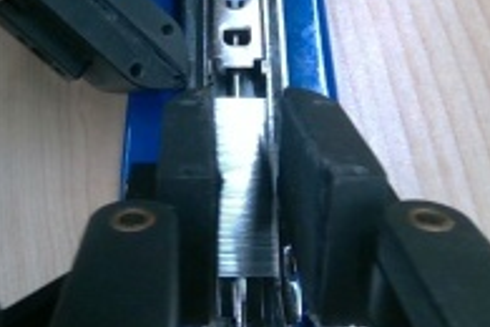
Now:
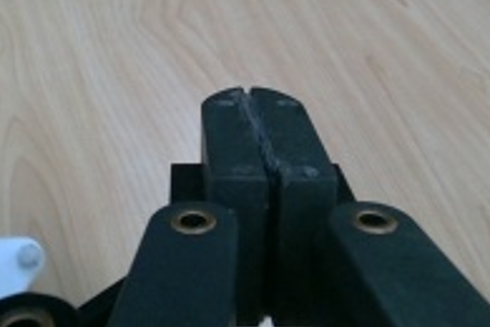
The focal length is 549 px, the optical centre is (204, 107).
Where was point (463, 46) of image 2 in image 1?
out of view
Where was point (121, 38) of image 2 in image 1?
out of view
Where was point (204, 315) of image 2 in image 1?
on the gripper
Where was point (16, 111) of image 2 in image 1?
out of view
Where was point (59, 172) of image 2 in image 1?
out of view
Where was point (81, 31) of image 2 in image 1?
out of view
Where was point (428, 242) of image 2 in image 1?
on the gripper
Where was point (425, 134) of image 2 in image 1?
out of view
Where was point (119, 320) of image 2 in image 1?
on the gripper
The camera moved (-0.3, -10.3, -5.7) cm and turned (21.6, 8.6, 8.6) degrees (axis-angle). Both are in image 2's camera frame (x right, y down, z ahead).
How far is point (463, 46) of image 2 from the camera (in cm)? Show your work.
Same point in image 1: out of view, so can't triangulate
Depth ≈ 36.4 cm
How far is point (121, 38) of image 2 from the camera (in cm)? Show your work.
Same point in image 1: out of view, so can't triangulate
Depth ≈ 35.1 cm
